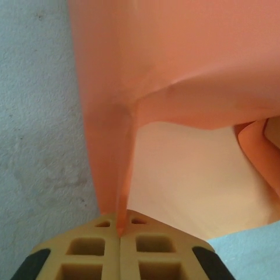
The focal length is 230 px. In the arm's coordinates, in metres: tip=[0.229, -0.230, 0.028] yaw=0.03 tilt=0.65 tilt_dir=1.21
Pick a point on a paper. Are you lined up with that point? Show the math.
Paper: pixel (110, 152)
Spot straight below the gripper: (112, 215)
Error right in the picture ~ -0.002 m
Error up in the picture ~ 0.029 m
Picture right, in the arm's axes = (cos(yaw), sin(yaw)) = (cos(0.03), sin(0.03)) = (1.000, 0.030)
Picture up, in the arm's axes = (-sin(yaw), cos(yaw)) = (-0.030, 1.000)
Move = error right * picture right + error up * picture up = -0.002 * (1.000, 0.030) + 0.029 * (-0.030, 1.000) = (-0.003, 0.029) m
New position = tip + move = (0.229, -0.230) + (-0.003, 0.029) = (0.226, -0.201) m
Length of the move = sqrt((-0.003)**2 + 0.029**2) = 0.029 m
Lined up (within 0.02 m)? 0.029 >= 0.02, so no
